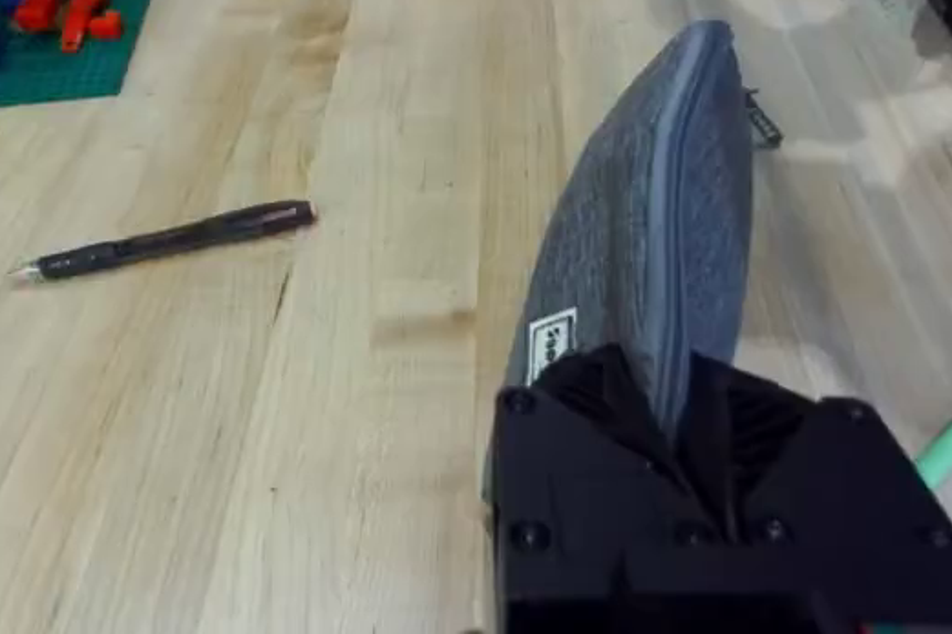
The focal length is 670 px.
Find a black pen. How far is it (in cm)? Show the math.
Position in the image: (249, 223)
Edge pixels: (9, 274), (313, 210)
Apparent span = √((313 − 9)² + (274 − 210)²) = 311 px
True span ≈ 14.9 cm
Distance = focal length × true span / apparent span = 670 × 14.9 / 311 = 32.1 cm
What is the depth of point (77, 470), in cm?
25.9
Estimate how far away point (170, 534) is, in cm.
24.3
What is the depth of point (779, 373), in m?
0.27
